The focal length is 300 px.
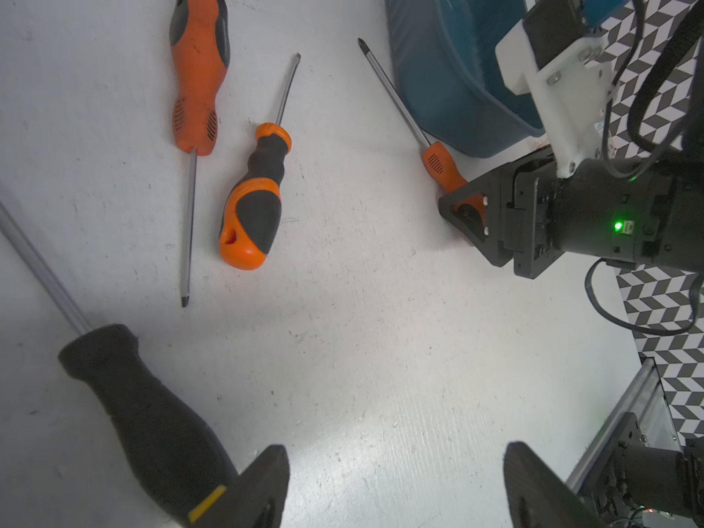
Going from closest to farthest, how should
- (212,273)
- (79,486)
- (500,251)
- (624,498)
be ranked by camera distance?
(79,486)
(212,273)
(500,251)
(624,498)

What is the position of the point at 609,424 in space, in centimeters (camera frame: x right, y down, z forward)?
(34.3, 20.0, 35.8)

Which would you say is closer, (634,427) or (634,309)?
(634,427)

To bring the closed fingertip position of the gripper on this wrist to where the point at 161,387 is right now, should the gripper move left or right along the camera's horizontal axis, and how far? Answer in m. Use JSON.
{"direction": "left", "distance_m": 0.082}

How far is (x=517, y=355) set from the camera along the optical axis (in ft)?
0.921

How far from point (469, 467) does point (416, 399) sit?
0.072 meters

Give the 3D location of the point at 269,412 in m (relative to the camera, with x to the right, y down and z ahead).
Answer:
(-0.041, 0.071, 0.150)

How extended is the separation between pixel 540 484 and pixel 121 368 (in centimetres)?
13.8

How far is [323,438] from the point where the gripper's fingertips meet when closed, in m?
0.081

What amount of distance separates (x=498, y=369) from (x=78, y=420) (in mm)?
281

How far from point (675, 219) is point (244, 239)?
21.4 centimetres

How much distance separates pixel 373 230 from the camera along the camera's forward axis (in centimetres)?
21.7

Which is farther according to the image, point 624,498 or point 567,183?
point 624,498

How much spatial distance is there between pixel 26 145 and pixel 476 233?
0.831 feet

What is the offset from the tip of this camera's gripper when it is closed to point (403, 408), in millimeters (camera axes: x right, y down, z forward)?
(27, 37, 101)

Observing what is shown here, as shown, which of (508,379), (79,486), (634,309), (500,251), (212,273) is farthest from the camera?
(634,309)

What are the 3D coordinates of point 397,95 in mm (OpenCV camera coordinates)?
(41, -137, 262)

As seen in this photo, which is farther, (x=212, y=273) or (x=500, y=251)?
(x=500, y=251)

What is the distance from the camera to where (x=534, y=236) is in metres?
0.181

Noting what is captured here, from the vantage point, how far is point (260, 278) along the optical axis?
0.164 m

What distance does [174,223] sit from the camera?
0.149m

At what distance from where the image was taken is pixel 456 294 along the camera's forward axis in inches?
9.91

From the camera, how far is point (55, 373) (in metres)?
0.117

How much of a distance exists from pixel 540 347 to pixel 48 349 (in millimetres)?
377

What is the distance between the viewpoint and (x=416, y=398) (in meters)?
0.202

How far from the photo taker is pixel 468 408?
228mm

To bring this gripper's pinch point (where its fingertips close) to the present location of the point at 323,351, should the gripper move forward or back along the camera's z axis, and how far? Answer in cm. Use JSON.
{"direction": "forward", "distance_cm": 8.1}
